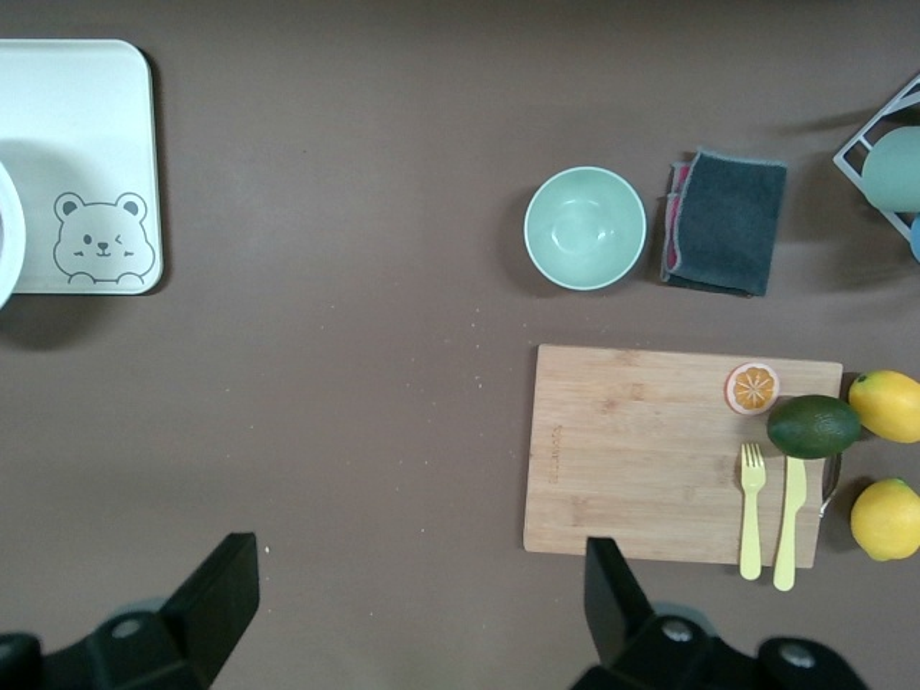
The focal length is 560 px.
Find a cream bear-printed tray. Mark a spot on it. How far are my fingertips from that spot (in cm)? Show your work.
Where the fingertips would meet: at (426, 549), depth ≈ 16.4 cm
Cream bear-printed tray: at (78, 144), depth ≈ 60.0 cm
Forward = object depth - fingertip depth = 60.0 - 16.4 = 43.6 cm
Right of the fingertips ≈ -40.9 cm
Down from the fingertips ≈ -28.1 cm
Distance = sqrt(forward^2 + right^2 + down^2) = sqrt(43.6^2 + (-40.9)^2 + (-28.1)^2) = 66.1 cm
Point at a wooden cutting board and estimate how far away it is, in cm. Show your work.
Pixel: (637, 437)
Edges: (675, 559), (689, 354)
Span in the image = sqrt((689 - 675)^2 + (559 - 354)^2) = 205 px
Physical span ≈ 23.5 cm
Depth = focal length * physical span / span in the image = 560 * 23.5 / 205 = 64.2 cm
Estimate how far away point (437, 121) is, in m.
0.587
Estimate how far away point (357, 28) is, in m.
0.577
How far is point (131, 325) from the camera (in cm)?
62.9
